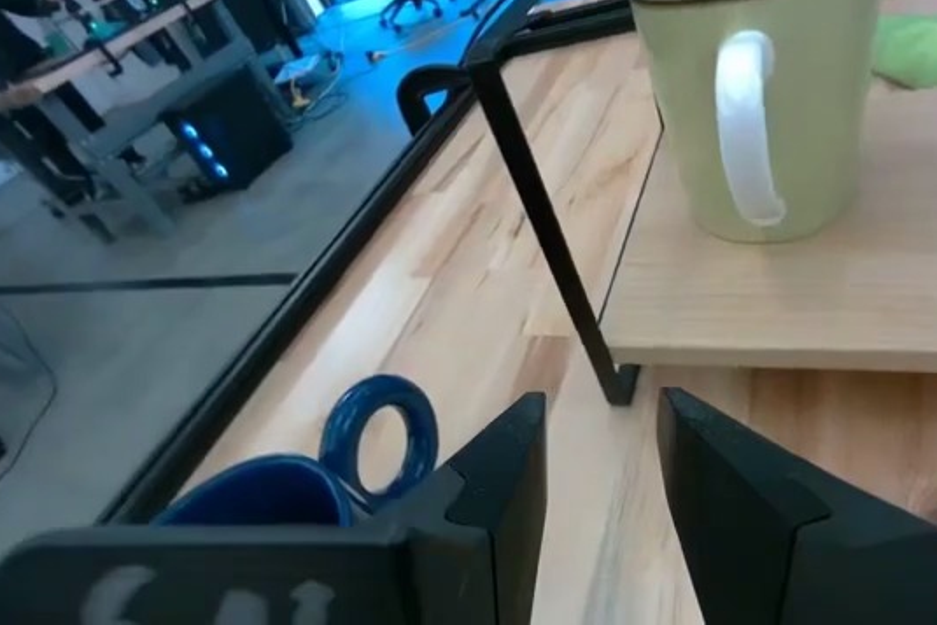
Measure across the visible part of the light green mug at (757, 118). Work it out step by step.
True span ≈ 8.1 cm
Edge pixels: (662, 118), (860, 118)
Span in pixels = 860 - 662 = 198 px
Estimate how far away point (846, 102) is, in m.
0.22
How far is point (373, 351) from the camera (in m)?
0.38
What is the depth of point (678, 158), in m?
0.27
